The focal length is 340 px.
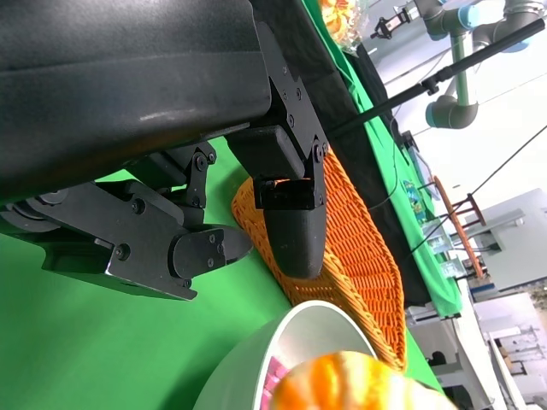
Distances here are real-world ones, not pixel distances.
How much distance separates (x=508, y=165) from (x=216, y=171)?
6.009ft

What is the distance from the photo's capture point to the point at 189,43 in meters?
0.074

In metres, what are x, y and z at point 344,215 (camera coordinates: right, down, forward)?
(0.093, 0.014, 0.478)

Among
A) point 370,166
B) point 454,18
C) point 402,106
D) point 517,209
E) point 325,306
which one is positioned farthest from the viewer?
point 402,106

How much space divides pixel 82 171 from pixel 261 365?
0.179 m

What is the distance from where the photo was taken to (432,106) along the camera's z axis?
1.378 meters

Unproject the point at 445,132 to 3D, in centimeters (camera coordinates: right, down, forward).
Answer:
(87.8, -38.7, 175.9)

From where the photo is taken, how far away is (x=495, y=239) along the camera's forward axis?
131.0 centimetres

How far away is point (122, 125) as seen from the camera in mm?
63

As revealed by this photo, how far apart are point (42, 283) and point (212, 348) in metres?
0.132

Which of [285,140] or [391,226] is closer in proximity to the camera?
[285,140]

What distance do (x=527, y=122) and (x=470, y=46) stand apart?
0.739 metres

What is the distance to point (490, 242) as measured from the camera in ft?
4.323

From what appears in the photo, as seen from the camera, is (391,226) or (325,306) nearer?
(325,306)

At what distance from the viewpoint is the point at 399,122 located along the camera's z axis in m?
1.767

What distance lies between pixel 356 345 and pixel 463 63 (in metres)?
0.702

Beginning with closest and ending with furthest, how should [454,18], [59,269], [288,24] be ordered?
1. [59,269]
2. [288,24]
3. [454,18]

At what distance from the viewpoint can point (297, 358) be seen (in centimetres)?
30.7

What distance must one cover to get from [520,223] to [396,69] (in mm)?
893

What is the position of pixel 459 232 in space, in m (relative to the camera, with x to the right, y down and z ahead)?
(0.558, 0.083, 1.033)

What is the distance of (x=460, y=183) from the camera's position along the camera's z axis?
72.46 inches

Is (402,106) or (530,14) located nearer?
(530,14)

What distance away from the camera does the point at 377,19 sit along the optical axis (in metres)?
1.242
